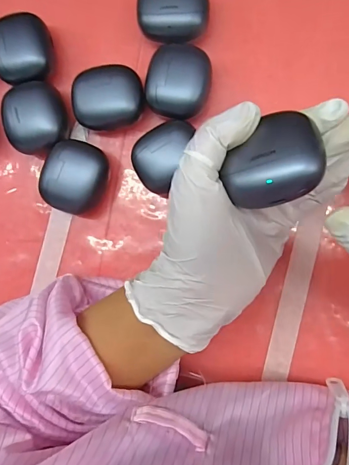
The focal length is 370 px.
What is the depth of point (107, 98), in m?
0.286
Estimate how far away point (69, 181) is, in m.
0.285
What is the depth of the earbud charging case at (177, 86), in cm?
29.2
